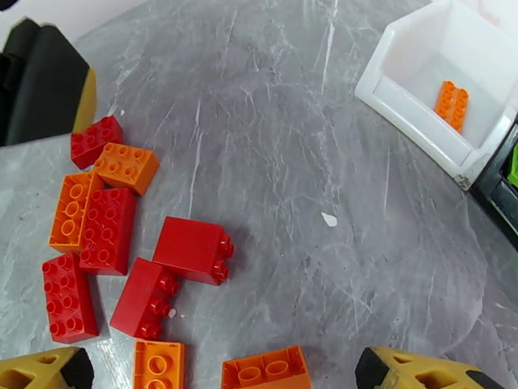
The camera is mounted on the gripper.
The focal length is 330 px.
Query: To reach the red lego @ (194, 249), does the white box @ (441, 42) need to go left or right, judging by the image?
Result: left
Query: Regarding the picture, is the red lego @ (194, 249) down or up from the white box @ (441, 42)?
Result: down
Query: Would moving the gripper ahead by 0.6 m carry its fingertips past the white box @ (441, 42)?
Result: yes
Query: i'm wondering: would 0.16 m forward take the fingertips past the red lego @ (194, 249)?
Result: yes
